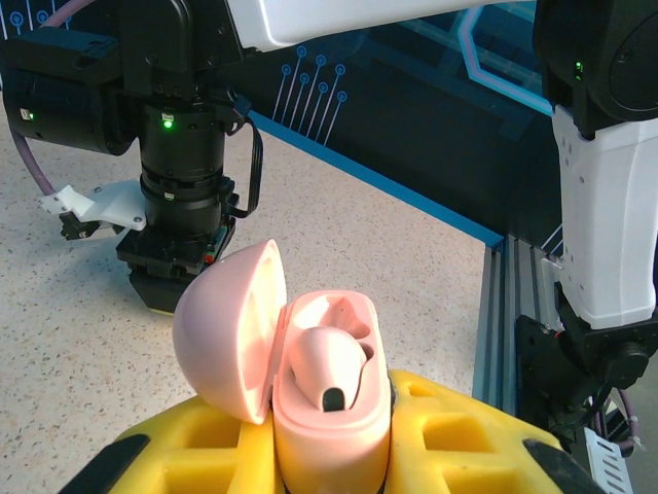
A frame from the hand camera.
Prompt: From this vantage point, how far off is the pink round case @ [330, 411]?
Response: 0.062 meters.

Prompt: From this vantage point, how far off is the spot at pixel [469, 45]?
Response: 0.582 meters.

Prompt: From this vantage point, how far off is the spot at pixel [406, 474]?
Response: 0.054 meters.

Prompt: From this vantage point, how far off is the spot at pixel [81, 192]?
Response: 0.445 meters.

